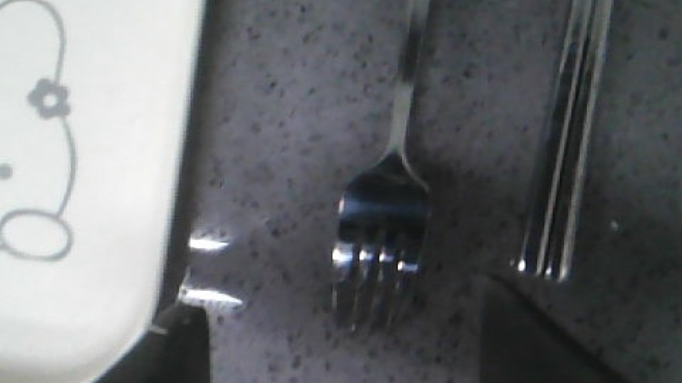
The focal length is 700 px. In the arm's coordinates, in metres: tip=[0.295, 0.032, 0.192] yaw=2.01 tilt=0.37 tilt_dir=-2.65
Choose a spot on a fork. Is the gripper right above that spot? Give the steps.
Fork: pixel (384, 209)
Spot straight below the gripper: (358, 278)
Offset right in the picture ≈ 0.008 m
Offset up in the picture ≈ 0.019 m
Picture right, in the arm's axes = (cos(yaw), sin(yaw)) = (cos(2.01), sin(2.01)) = (-0.425, 0.905)
Picture up, in the arm's axes = (-sin(yaw), cos(yaw)) = (-0.905, -0.425)
Move = offset right × picture right + offset up × picture up = 0.008 × (-0.425, 0.905) + 0.019 × (-0.905, -0.425) = (-0.021, -0.001) m
New position = tip + move = (0.295, 0.032) + (-0.021, -0.001) = (0.274, 0.031) m
Distance to move = √((-0.021)² + (-0.001)²) = 0.021 m
Lined up (within 0.02 m)? 0.021 ≥ 0.02, so no
